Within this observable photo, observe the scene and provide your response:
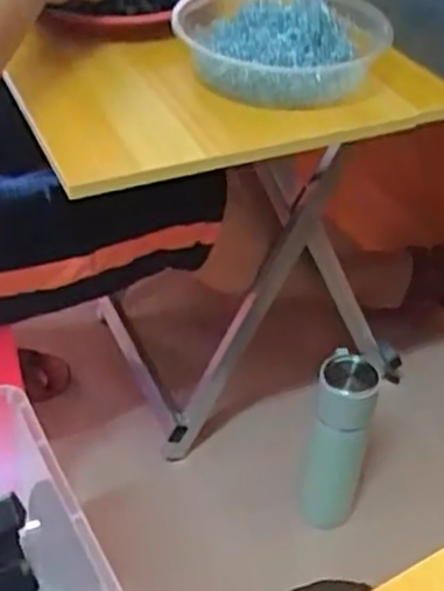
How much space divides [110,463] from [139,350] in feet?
0.758

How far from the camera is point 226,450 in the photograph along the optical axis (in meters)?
1.092

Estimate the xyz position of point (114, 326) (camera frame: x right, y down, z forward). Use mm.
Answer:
(-163, 49, 1249)

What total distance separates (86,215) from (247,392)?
52.8cm

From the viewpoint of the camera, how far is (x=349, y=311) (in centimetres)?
112.7

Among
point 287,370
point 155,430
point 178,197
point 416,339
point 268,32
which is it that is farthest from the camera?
point 416,339

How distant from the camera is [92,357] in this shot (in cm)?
128.1

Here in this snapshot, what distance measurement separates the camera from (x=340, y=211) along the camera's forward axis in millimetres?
1190

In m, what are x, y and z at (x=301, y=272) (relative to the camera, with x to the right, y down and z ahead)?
(0.111, -0.032, 1.119)

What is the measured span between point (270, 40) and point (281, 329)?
1.870ft

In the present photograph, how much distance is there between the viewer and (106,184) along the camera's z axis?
58.5 centimetres

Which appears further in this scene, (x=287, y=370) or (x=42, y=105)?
(x=287, y=370)

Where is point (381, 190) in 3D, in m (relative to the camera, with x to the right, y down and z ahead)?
(0.233, -0.153, 1.168)

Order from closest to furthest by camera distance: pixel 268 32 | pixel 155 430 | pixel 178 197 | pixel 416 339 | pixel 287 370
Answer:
1. pixel 268 32
2. pixel 178 197
3. pixel 155 430
4. pixel 287 370
5. pixel 416 339

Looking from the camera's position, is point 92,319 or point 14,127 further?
point 92,319

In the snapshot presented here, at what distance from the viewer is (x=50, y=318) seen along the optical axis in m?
1.283

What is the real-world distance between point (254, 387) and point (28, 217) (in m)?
0.534

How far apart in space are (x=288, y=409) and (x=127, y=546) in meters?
0.283

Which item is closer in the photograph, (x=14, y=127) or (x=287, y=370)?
(x=14, y=127)

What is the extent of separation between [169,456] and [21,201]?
0.420 m

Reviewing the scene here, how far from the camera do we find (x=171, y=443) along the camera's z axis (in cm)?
107.5

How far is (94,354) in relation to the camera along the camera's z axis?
1279 millimetres

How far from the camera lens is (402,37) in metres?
0.858
